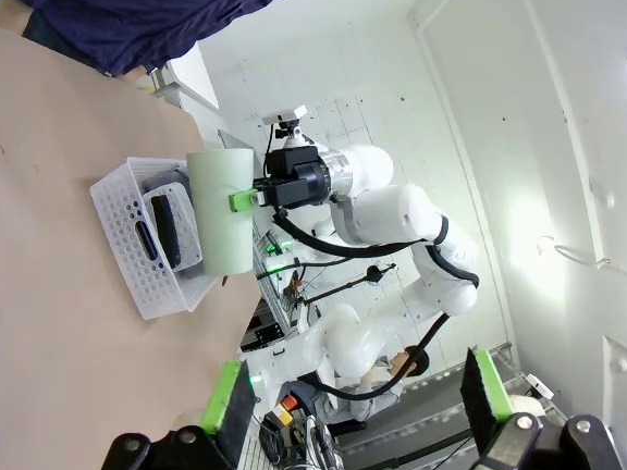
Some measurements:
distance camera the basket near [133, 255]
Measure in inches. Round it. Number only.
19
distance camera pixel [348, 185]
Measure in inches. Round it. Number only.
24
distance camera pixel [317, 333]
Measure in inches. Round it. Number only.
41
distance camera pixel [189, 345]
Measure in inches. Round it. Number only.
24
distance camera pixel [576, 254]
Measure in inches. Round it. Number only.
84
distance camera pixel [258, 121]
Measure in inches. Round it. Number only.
133
